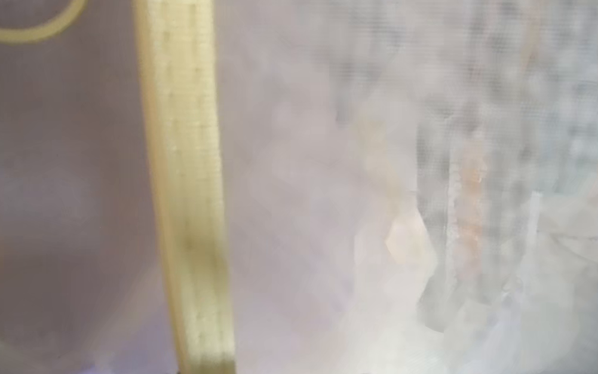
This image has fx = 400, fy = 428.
Q: Pixel (349, 368) or pixel (146, 37): which one is farther away from the camera?
A: pixel (349, 368)
Q: Find the real distance, not the image one, between pixel (152, 116) and pixel (183, 294). (Unit: metres) Digits only.
A: 0.036
Q: What's the as-the-crow-flies distance from pixel (146, 37) to pixel (374, 367) (metres)? Digits only.
A: 0.140
Q: is pixel (374, 367) closer than 0.09 meters to the camera
True or false?
A: False.
Q: What's the z-distance of pixel (152, 116) from the camera (metres)? Digits only.
A: 0.081
Q: How far back from the lens is pixel (183, 294) (metres)? Digits only.
A: 0.084
